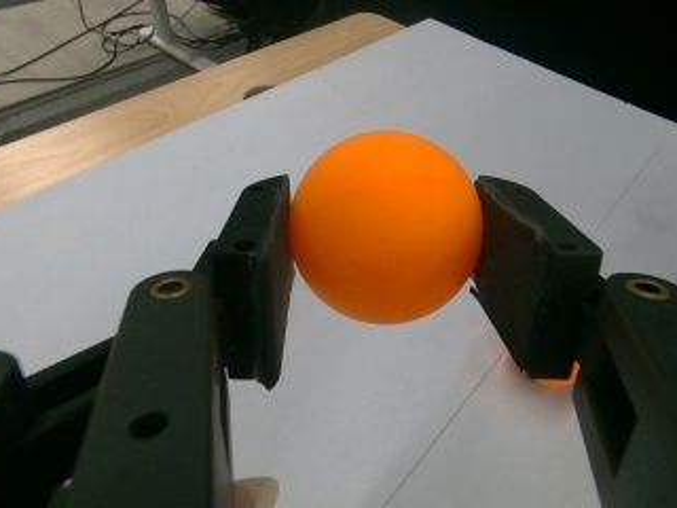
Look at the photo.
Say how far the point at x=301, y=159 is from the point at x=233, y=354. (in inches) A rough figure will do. roughly 11 inches
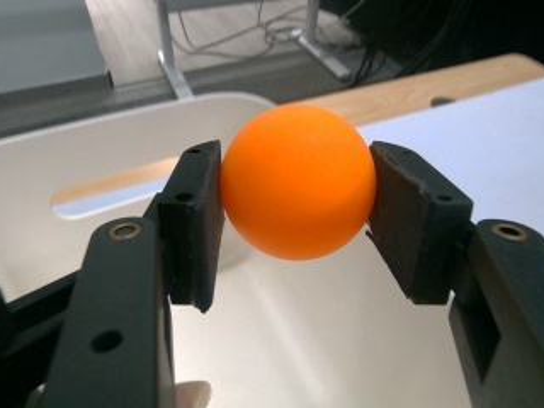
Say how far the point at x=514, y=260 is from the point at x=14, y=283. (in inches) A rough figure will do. roughly 10 inches
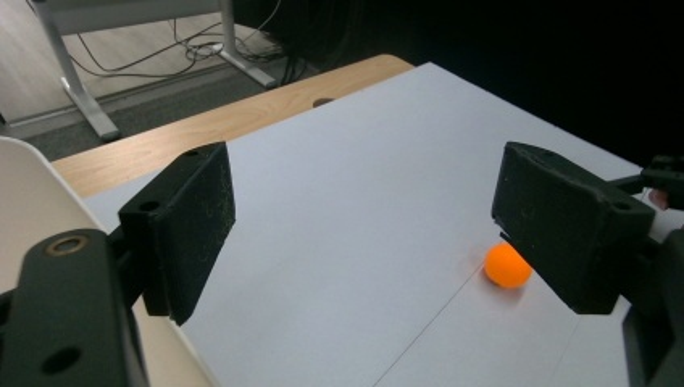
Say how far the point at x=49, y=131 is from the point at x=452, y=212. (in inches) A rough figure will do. roughly 65 inches
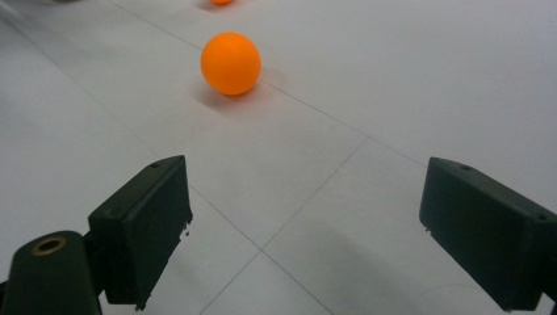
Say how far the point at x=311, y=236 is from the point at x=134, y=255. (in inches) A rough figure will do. roughly 4 inches
